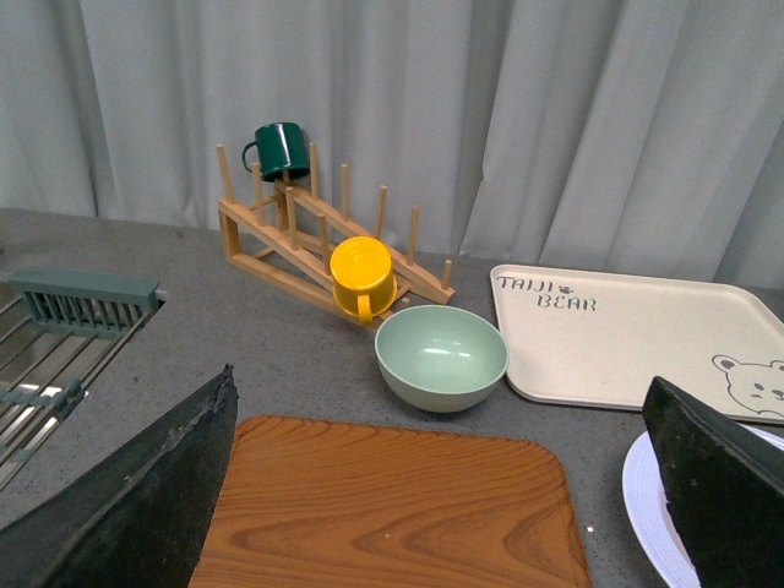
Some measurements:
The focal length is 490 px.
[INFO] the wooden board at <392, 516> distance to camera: 15.1 in
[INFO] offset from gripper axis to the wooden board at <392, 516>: 0.3 in to the left and 10.7 in down
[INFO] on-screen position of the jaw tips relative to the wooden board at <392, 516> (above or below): above
